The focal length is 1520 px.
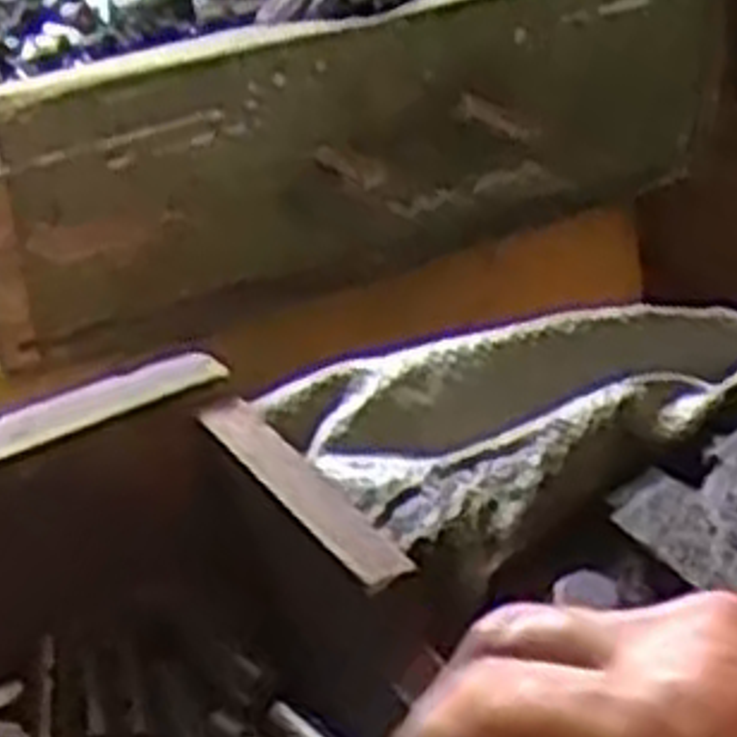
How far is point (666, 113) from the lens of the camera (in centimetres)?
68.0

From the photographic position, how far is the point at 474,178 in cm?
65.0

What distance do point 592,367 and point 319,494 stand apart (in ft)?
0.460

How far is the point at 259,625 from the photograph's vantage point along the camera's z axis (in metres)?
0.433

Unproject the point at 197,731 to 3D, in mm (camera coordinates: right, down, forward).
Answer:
(-49, 105, 437)

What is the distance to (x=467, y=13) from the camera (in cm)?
60.5

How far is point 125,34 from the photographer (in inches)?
24.70

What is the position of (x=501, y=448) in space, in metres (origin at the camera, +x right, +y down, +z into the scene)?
(0.041, 0.025, 0.469)

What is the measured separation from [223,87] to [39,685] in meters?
0.243

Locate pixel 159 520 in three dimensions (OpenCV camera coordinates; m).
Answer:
(-0.062, 0.046, 0.456)

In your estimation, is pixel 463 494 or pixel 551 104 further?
pixel 551 104

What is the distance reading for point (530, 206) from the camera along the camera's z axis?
0.689m

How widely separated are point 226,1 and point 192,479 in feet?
0.862

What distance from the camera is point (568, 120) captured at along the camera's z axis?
664 millimetres

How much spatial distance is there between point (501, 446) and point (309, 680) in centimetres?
9.7

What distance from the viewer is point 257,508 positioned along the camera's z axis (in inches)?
16.63

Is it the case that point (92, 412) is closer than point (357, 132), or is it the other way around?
point (92, 412)

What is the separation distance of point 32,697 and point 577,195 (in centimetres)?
35.9

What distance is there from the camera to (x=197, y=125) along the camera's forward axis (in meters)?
0.583

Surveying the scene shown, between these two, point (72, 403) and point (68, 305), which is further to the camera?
point (68, 305)

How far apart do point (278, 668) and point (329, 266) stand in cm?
24.3

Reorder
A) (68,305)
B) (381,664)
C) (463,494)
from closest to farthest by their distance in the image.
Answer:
(381,664), (463,494), (68,305)

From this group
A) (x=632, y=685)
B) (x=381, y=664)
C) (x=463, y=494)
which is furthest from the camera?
(x=463, y=494)
